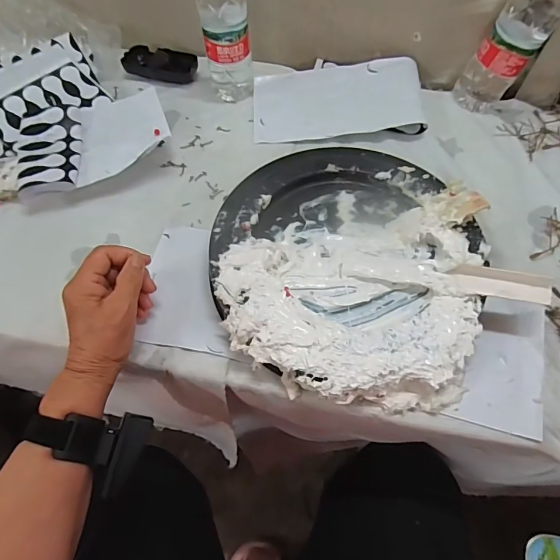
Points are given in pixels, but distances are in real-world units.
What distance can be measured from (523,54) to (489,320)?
35.2 centimetres

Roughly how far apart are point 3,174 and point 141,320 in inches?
10.87

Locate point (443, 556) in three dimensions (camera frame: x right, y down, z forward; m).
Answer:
(0.196, 0.331, 0.490)

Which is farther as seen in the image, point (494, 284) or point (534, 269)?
point (534, 269)

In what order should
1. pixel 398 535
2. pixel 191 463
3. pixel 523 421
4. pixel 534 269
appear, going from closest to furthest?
pixel 523 421 → pixel 534 269 → pixel 398 535 → pixel 191 463

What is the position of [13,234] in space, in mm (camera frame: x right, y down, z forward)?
(-314, -54, 483)

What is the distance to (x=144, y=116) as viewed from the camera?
53.6cm

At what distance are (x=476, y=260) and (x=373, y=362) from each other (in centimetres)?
14.8

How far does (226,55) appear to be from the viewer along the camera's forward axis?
539mm

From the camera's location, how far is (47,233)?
1.581ft

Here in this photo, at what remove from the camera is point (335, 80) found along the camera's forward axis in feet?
1.99

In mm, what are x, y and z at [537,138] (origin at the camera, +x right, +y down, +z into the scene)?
(356, -195, 566)

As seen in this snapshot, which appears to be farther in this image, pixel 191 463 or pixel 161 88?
pixel 191 463

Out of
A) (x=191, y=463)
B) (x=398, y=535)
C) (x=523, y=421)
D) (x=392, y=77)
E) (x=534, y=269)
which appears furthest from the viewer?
(x=191, y=463)

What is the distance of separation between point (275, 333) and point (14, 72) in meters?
0.56

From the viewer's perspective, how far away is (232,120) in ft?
1.89

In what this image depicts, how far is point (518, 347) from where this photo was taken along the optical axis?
0.39m

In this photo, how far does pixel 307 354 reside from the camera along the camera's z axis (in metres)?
0.36

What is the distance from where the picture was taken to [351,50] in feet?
2.04

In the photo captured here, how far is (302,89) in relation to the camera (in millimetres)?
604

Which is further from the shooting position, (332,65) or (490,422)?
(332,65)

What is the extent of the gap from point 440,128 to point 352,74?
0.16 m

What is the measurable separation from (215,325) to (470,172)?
0.38 m
